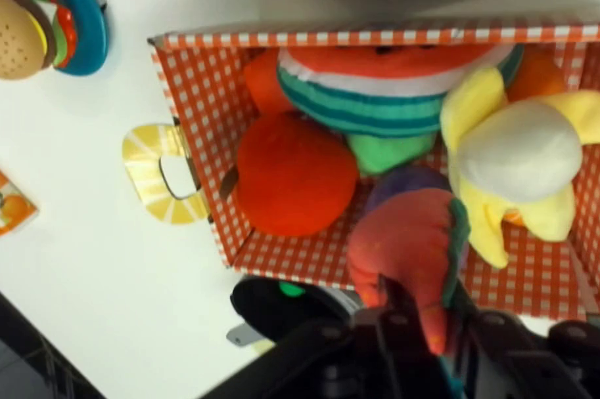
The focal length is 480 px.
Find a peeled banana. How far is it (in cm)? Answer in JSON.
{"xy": [518, 154], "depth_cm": 21.4}
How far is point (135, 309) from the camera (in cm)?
67.2
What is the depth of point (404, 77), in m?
0.25
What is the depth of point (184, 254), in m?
0.56
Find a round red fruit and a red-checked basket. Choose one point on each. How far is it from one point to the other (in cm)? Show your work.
Round red fruit: pixel (298, 180), depth ≈ 29.0 cm
Red-checked basket: pixel (491, 287), depth ≈ 31.6 cm
Difference across the image ≈ 14.2 cm
Depth difference = 31.6 − 29.0 = 2.6 cm
Straight-line distance = √(difference across the image² + depth difference²) = √(14.2² + 2.6²) = 14.4 cm
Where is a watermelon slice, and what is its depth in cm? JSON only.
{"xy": [365, 112], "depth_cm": 26.7}
